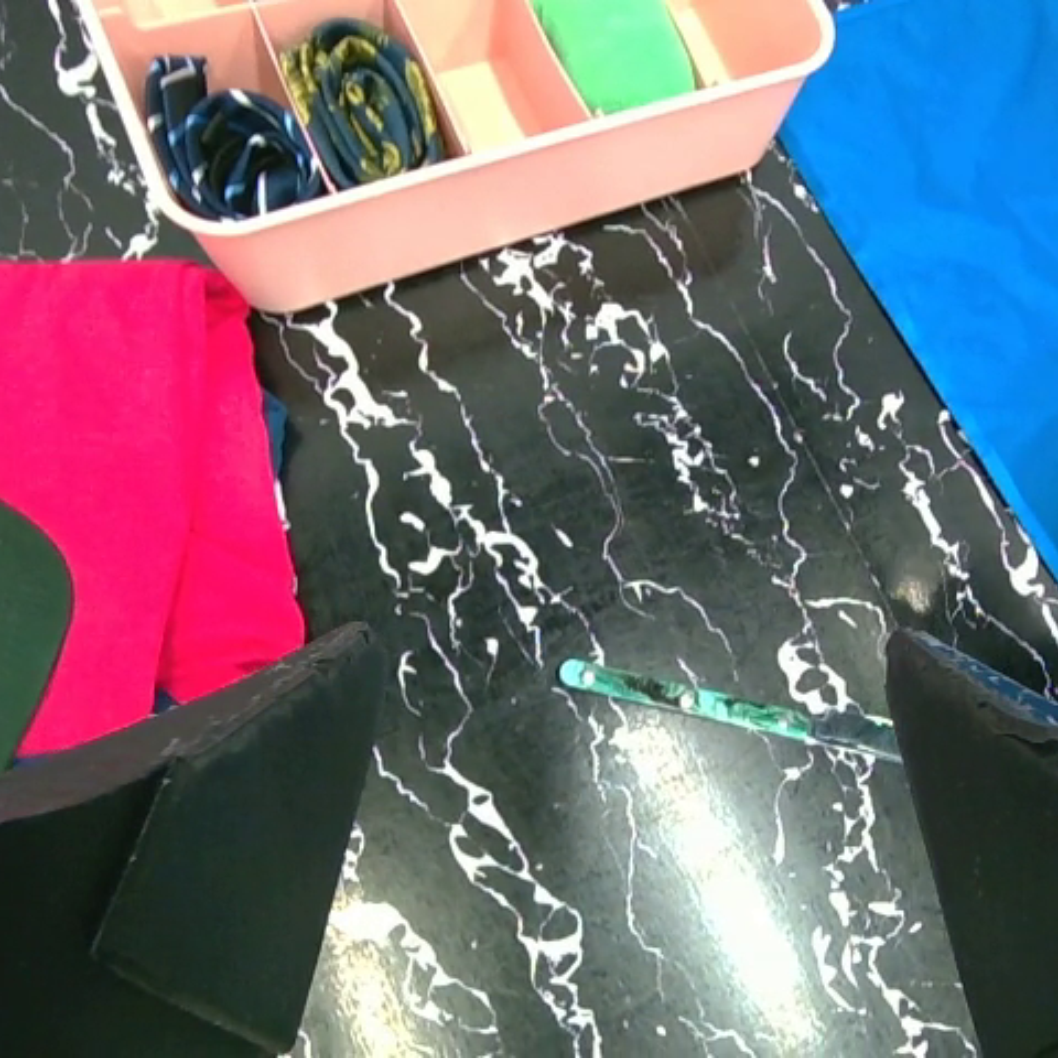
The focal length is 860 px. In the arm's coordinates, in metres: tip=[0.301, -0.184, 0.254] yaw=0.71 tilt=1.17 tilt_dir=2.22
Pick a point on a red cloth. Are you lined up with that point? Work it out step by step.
Red cloth: pixel (102, 397)
Going straight down, the gripper lands at: (555, 738)
Offset right in the image: about -0.193 m
Offset up in the image: about 0.128 m
Image right, in the arm's axes = (cos(yaw), sin(yaw)) = (cos(0.71), sin(0.71)) = (0.758, 0.652)
Image up, in the arm's axes = (-sin(yaw), cos(yaw)) = (-0.652, 0.758)
Move = offset right * image right + offset up * image up = -0.193 * (0.758, 0.652) + 0.128 * (-0.652, 0.758) = (-0.230, -0.029) m
New position = tip + move = (0.301, -0.184) + (-0.230, -0.029) = (0.071, -0.213) m
Distance to move = sqrt((-0.230)^2 + (-0.029)^2) = 0.232 m
Lined up (within 0.02 m)? 0.232 >= 0.02, so no
